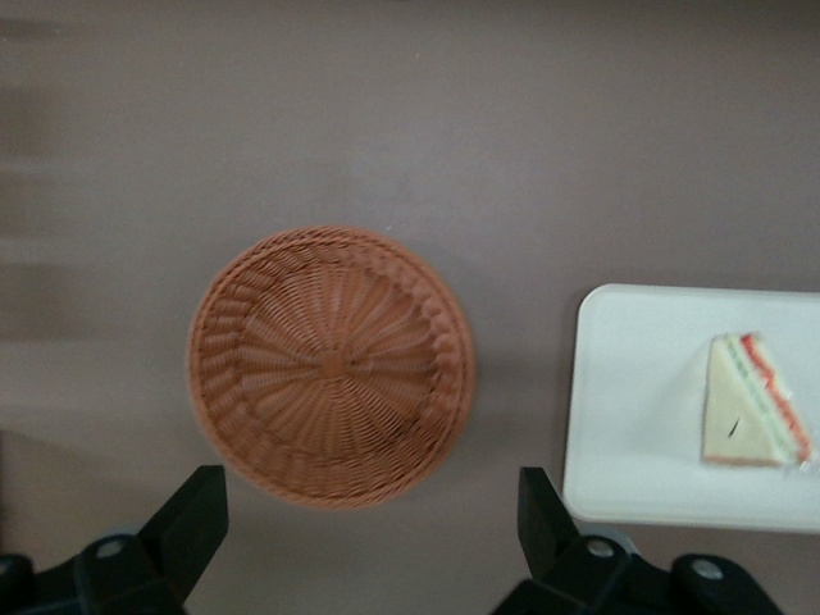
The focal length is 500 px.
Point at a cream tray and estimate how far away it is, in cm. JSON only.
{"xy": [634, 410], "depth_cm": 55.1}
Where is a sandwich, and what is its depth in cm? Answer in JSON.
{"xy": [756, 404], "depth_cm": 48.9}
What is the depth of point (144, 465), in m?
0.575
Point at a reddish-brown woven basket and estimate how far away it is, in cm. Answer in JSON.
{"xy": [331, 365], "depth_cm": 54.2}
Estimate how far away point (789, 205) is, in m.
0.526
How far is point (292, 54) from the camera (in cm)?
52.3
